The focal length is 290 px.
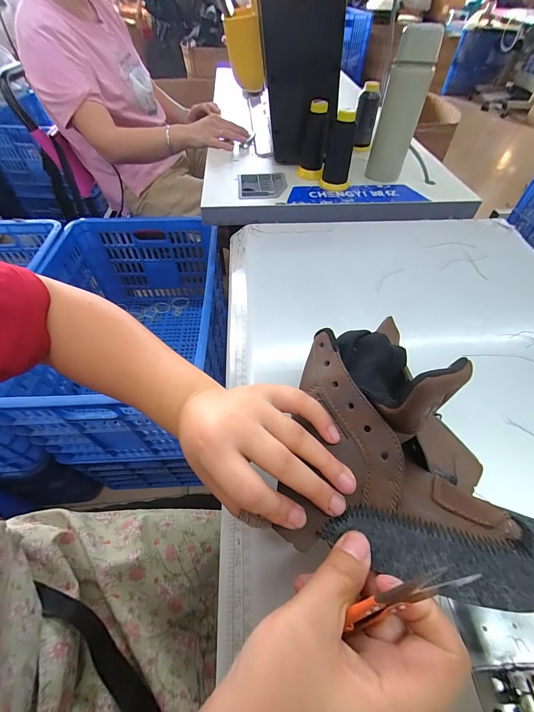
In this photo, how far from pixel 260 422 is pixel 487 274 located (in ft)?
1.539

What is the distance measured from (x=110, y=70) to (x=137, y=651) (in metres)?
1.063

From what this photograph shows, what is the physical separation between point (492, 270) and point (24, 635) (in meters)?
0.708

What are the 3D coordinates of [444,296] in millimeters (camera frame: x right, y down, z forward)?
(270, -90, 445)

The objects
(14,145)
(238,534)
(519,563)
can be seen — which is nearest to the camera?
(519,563)

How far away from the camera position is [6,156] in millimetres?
1213

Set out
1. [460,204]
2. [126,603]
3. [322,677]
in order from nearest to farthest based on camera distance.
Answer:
1. [322,677]
2. [126,603]
3. [460,204]

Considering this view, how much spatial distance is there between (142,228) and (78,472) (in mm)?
685

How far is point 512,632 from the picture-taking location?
21.5 centimetres

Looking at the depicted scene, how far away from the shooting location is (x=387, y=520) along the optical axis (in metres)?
0.180

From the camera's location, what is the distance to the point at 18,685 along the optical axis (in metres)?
0.229

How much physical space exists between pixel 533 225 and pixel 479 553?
1.240 meters

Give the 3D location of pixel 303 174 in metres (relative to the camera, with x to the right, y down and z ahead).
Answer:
(0.075, -0.376, 0.604)

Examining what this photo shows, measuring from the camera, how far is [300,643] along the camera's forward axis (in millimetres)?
133

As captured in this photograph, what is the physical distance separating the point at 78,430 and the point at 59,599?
0.325m

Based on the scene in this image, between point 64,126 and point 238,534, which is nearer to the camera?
point 238,534

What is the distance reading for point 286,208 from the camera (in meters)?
0.535

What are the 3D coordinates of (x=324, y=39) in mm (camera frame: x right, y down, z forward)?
(102, -557, 514)

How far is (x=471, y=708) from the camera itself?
19.4cm

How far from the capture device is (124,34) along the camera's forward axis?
0.750 meters

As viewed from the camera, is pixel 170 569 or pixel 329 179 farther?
pixel 329 179

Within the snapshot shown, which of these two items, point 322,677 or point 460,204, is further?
point 460,204

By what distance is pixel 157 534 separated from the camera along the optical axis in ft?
1.300
